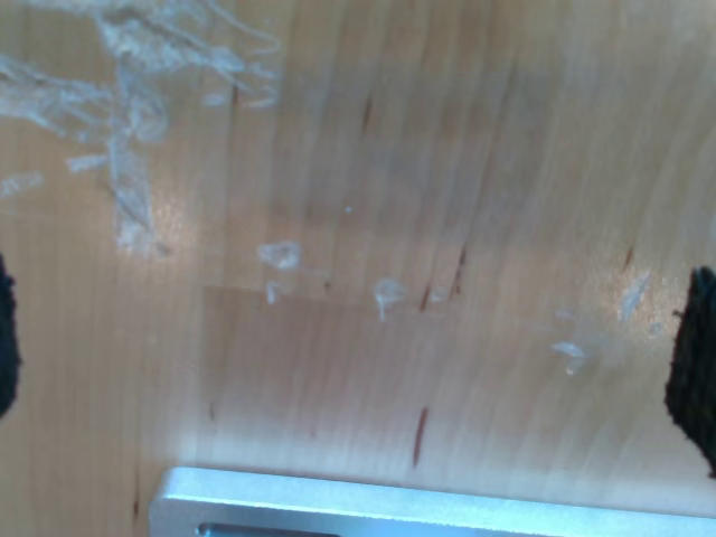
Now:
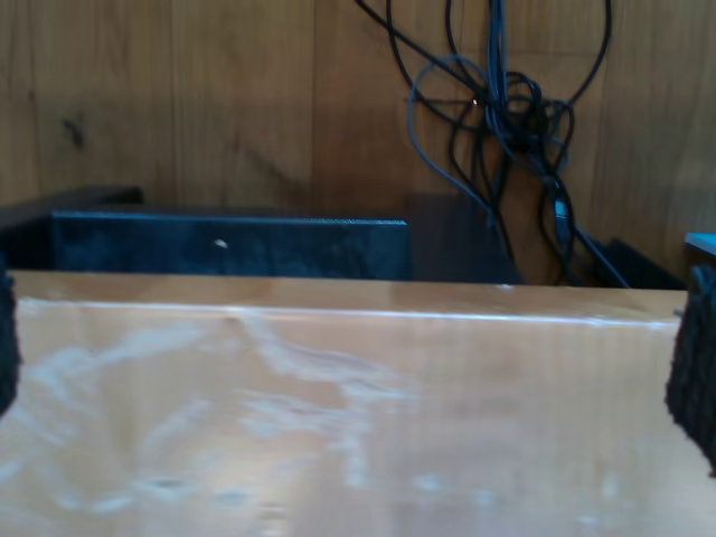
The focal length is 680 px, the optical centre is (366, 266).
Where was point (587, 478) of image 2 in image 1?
[597, 281]
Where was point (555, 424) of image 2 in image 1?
[562, 170]
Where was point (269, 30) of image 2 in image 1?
out of view
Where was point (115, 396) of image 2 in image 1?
out of view
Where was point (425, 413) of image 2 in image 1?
[291, 115]
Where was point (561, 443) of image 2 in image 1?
[563, 210]
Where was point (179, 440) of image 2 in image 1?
out of view
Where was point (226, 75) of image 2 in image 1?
out of view
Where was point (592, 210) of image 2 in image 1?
out of view
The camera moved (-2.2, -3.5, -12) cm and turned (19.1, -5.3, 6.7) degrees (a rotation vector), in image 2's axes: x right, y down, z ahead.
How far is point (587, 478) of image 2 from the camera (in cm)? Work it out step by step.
Match in image 1: (597, 281)
Lens distortion: small
Without the rotation = (597, 281) rotated by (-19.1, 5.3, -6.7) degrees = (701, 488)
Shift in x = 701 - 587 = 114 px
Pixels from centre = 701 - 366 = 335 px
Depth = (focal length * move right - pixels from centre * move ahead) / shift = (680 * (-2.2) - 335 * (-12)) / 114 = (-1496 - (-4020)) / 114 = 2524 / 114 = 22.1 cm
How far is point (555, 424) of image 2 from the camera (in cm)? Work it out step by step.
Match in image 1: (562, 170)
Lens distortion: small
Without the rotation = (562, 170) rotated by (-19.1, 5.3, -6.7) degrees = (634, 372)
Shift in x = 634 - 555 = 79 px
Pixels from centre = 634 - 366 = 268 px
Depth = (focal length * move right - pixels from centre * move ahead) / shift = (680 * (-2.2) - 268 * (-12)) / 79 = (-1496 - (-3216)) / 79 = 1720 / 79 = 21.8 cm
